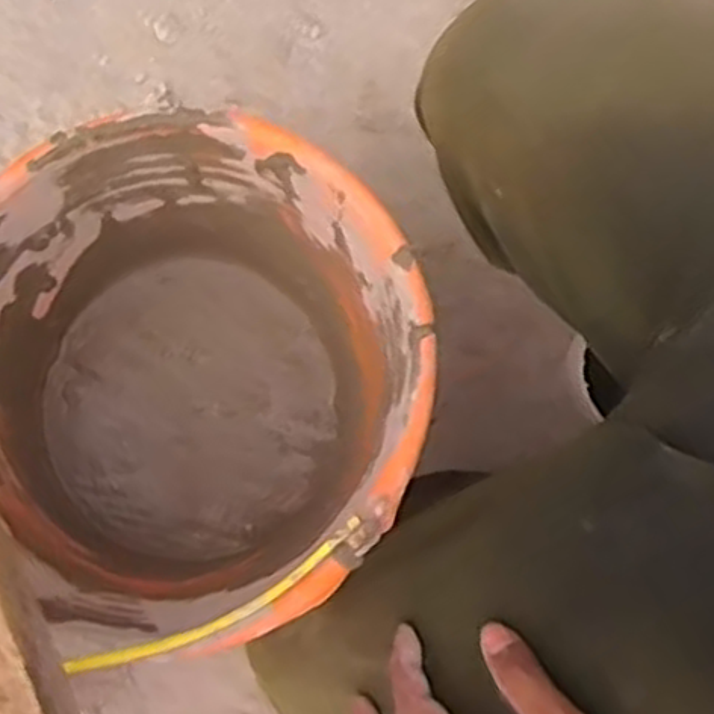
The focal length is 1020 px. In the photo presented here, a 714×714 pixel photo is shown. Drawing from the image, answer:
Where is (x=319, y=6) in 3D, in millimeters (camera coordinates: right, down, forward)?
(-30, -283, 813)

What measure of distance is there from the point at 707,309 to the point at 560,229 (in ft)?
0.289

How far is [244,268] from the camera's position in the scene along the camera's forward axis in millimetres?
736

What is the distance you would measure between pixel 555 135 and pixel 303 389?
27.5 centimetres

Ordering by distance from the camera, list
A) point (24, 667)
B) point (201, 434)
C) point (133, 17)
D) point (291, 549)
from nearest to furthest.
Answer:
point (24, 667) → point (291, 549) → point (201, 434) → point (133, 17)

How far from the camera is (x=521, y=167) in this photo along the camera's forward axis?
22.12 inches

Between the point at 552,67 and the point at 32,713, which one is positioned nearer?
the point at 32,713

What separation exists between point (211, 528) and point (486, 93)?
348 millimetres

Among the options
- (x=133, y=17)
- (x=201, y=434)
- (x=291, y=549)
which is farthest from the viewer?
(x=133, y=17)

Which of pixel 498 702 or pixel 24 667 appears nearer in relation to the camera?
pixel 24 667

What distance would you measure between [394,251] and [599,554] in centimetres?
19.2

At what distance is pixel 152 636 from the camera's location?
1.744ft

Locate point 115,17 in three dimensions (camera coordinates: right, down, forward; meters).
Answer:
(-0.195, -0.275, 0.805)

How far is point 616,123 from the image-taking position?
526 mm

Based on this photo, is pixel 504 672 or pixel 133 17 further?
pixel 133 17

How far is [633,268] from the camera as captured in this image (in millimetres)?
536

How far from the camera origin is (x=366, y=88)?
806 mm

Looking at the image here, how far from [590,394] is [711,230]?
0.238m

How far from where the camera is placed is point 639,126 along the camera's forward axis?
1.706 feet

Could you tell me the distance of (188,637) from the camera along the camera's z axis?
1.733 ft

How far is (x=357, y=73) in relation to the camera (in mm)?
806

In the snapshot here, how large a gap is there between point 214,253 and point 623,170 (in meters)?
0.301

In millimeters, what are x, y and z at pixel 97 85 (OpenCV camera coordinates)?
(-208, -218, 800)
